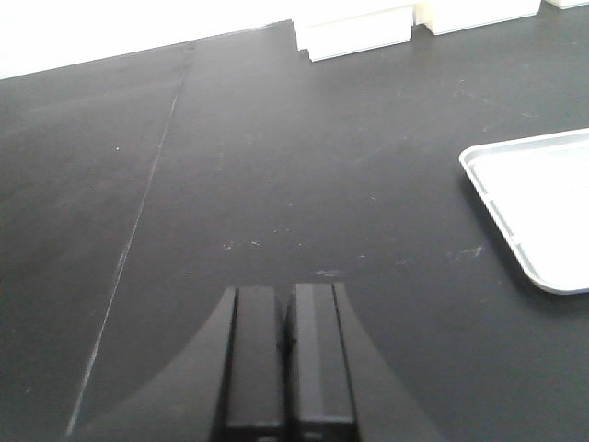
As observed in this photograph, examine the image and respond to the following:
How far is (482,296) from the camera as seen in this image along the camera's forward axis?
0.26 meters

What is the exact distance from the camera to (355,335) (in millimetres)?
92

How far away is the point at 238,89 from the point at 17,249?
0.995ft

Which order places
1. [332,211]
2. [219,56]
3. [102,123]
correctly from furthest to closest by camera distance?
[219,56] > [102,123] > [332,211]

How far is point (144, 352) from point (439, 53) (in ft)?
1.49

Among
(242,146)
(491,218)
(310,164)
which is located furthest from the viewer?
(242,146)

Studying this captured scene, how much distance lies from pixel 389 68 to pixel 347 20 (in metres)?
0.08

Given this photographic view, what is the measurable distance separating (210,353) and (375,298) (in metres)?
0.20

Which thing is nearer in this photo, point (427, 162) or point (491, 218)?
point (491, 218)

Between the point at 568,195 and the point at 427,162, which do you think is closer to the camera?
the point at 568,195

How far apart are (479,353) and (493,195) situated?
127 mm

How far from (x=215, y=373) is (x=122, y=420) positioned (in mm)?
18

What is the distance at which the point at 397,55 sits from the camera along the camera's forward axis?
0.55m

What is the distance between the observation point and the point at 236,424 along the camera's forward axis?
0.242 feet

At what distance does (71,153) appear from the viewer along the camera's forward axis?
510mm

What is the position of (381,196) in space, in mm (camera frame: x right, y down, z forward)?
(71, -4, 348)

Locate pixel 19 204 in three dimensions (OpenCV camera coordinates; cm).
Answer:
(-26.0, 0.2, 44.0)

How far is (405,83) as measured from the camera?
49.1cm

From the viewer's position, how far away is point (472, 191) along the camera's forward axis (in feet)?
1.09

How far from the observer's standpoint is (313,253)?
12.36 inches

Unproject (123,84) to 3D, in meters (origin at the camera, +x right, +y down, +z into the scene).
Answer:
(-0.239, -0.171, 0.657)

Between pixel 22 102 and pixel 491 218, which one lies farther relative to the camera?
pixel 22 102

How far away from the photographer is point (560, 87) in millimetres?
423
